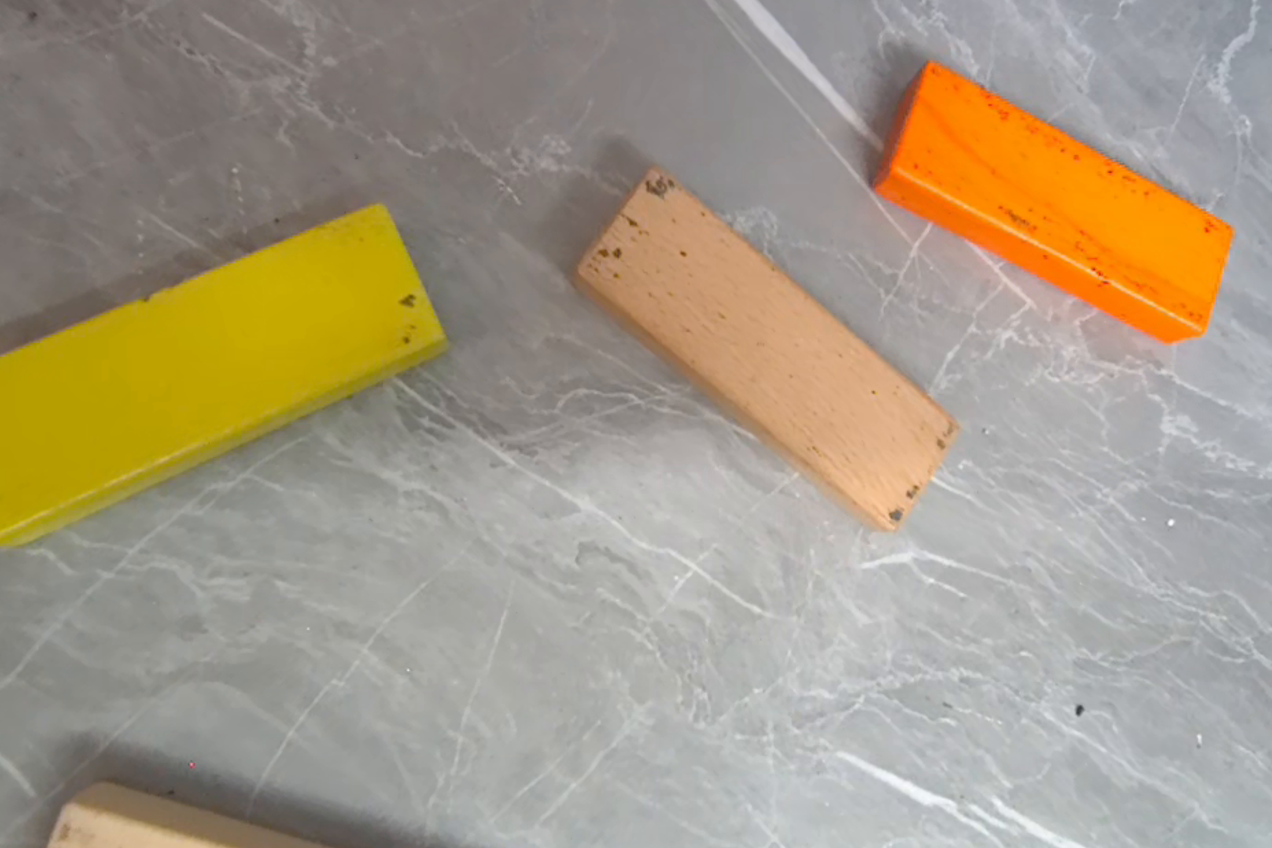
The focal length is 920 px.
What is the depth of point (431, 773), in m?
0.195
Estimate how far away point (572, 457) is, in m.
0.206
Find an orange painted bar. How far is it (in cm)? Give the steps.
Position in the image: (987, 169)
Edges: (901, 125), (1217, 288)
Span in the image = sqrt((1217 - 901)^2 + (288 - 125)^2) = 356 px
Physical span ≈ 8.9 cm
Distance = focal length * physical span / span in the image = 920 * 8.9 / 356 = 23.0 cm
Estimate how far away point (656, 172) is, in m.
0.200
